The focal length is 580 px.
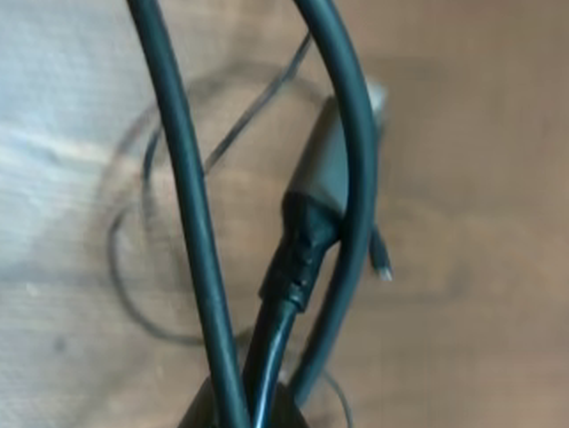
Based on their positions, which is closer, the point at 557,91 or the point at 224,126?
the point at 224,126

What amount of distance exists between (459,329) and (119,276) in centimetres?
33.7

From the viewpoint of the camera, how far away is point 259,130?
0.39 meters

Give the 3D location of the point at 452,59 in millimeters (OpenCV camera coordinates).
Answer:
(145, -134, 505)

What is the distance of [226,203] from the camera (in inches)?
14.90

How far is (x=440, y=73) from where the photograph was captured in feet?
1.63

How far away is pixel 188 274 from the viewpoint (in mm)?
367

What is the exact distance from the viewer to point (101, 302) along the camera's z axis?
0.33 metres

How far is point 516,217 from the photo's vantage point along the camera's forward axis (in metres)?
0.58

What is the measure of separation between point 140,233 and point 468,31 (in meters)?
0.35

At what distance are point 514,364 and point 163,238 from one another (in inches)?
16.59

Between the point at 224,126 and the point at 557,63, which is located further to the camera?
the point at 557,63

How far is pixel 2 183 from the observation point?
0.966 feet

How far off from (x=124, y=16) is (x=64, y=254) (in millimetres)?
141

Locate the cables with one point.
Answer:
(311, 221)

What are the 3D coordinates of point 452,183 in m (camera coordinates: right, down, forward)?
(0.148, -0.027, 0.519)

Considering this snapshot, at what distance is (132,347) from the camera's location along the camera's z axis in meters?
0.35

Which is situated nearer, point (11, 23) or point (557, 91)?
point (11, 23)
